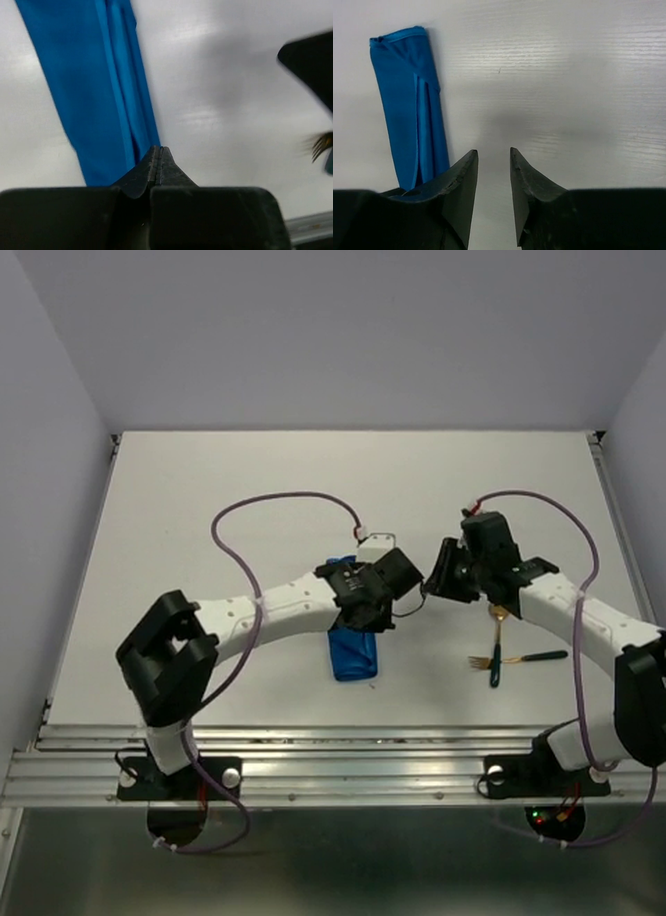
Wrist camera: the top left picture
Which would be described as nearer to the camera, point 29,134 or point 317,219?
point 29,134

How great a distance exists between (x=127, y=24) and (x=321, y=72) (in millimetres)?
148

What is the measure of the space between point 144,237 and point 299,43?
5.19 inches

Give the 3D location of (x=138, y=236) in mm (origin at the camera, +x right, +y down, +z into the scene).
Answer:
(-9, 33, 61)

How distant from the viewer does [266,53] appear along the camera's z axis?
0.205 m

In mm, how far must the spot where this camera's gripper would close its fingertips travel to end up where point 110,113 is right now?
74

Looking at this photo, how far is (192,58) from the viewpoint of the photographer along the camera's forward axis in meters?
0.198

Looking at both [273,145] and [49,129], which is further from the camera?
[273,145]

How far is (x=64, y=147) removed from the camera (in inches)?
8.32

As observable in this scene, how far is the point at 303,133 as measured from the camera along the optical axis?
240 mm

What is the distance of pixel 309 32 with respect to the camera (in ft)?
0.666

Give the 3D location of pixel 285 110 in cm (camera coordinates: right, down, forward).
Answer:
(13.2, -2.0, 22.7)

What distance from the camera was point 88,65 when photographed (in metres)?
0.181

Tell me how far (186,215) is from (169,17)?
0.191 metres

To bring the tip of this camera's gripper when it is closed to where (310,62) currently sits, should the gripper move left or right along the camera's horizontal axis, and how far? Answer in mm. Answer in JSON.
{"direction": "right", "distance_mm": 88}

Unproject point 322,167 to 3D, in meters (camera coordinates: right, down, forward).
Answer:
(0.198, 0.051, 0.258)

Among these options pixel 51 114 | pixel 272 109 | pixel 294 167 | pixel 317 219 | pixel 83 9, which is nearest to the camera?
pixel 83 9

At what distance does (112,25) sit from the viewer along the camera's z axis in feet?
0.561

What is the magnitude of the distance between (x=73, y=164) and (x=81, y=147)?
0.077 feet

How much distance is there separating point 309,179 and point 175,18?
0.844 ft

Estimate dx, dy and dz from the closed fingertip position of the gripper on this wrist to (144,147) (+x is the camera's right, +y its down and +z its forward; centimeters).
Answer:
(-1.8, 0.5, 6.0)

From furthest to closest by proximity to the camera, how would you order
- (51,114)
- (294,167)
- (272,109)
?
(294,167) > (272,109) > (51,114)

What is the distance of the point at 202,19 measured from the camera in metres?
0.188

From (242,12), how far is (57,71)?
181 millimetres

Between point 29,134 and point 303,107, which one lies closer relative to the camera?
point 29,134

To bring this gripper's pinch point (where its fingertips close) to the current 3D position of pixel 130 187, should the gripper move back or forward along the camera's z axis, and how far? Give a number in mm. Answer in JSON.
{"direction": "back", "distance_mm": 74}

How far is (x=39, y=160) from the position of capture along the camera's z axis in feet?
0.697
